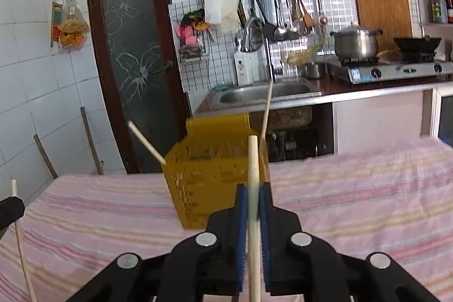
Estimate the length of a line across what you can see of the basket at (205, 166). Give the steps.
Physical span ~ 19.1 cm
Opposite edges: (190, 228), (219, 116)
Span in pixels = sqrt((219 - 190)**2 + (228 - 116)**2) = 116 px
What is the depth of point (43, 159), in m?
1.18
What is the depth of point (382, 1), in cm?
143.1
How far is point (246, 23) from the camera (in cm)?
142.0
